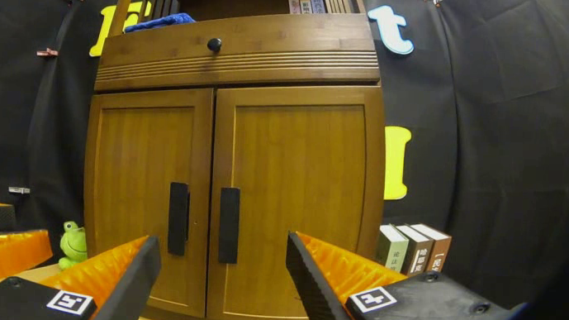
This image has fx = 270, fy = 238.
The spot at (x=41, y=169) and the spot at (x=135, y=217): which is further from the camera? Measured from the camera, the farther of the spot at (x=41, y=169) and the spot at (x=135, y=217) is the spot at (x=41, y=169).
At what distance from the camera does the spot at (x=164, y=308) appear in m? Along the camera's viewing axis, the spot at (x=164, y=308) is 0.448 m out.
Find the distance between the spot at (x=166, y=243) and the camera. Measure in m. The z-distance from the camera to the spot at (x=166, y=243) is 0.426 m.
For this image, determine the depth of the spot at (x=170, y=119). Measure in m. Seen from the camera, the spot at (x=170, y=119) lies at a depth of 0.421 m.
